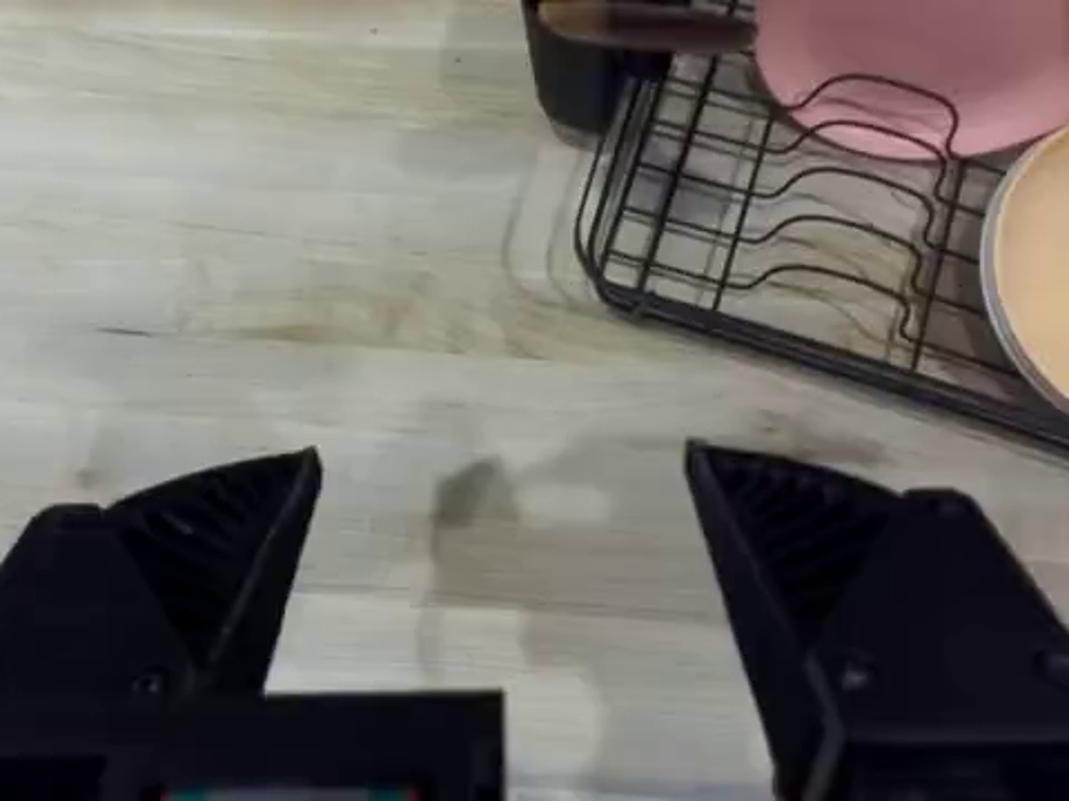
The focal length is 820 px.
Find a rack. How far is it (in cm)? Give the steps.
Pixel: (771, 241)
Edge pixels: (873, 386), (959, 119)
Apparent span = √((959 − 873)² + (386 − 119)²) = 281 px
Physical span ≈ 14.7 cm
Distance from the camera = focal length × physical span ÷ apparent span = 820 × 14.7 ÷ 281 = 42.9 cm
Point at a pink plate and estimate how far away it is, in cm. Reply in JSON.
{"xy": [1023, 58], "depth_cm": 40.5}
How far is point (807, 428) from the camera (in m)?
0.449
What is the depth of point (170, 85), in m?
0.487
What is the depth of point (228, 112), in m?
0.484
